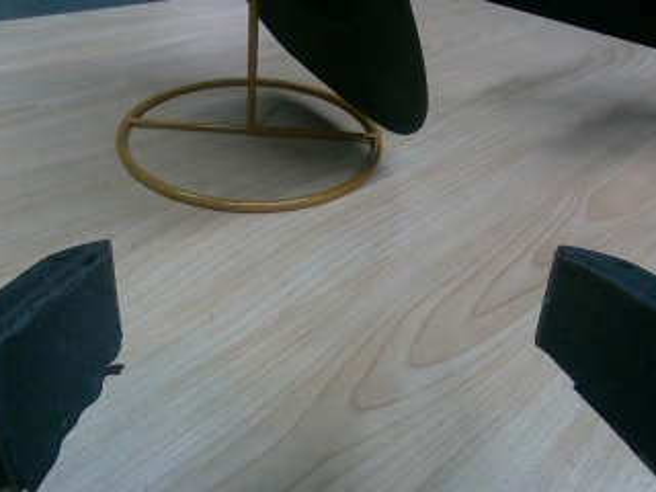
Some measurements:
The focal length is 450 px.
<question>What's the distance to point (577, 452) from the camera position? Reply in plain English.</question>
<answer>The distance between the camera and point (577, 452) comes out to 146 millimeters.</answer>
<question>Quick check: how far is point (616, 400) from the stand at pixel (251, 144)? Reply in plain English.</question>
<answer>distance from point (616, 400) to the stand at pixel (251, 144) is roughly 227 millimeters</answer>
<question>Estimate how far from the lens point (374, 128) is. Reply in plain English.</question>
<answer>Along the camera's viewing axis, point (374, 128) is 288 millimeters out.</answer>
